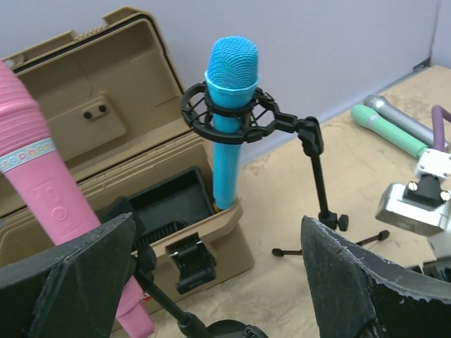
1. so is the pink microphone located at (22, 162) left of the tool tip or what
A. No
B. Yes
B
2. How far should the end effector advance along its axis to be level with the pink microphone located at (22, 162)?
A. 5 centimetres
B. 10 centimetres
A
